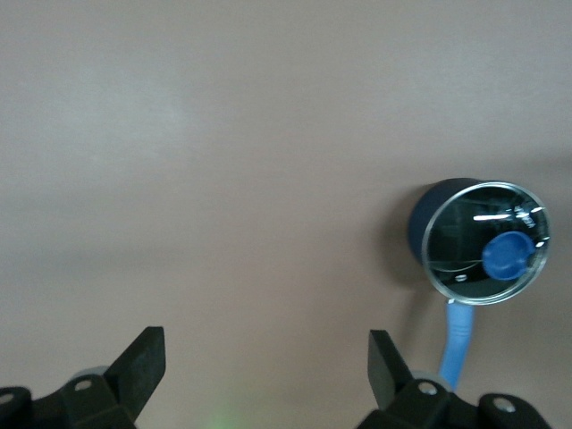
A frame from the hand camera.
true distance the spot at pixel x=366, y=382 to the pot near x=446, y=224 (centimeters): 30.9
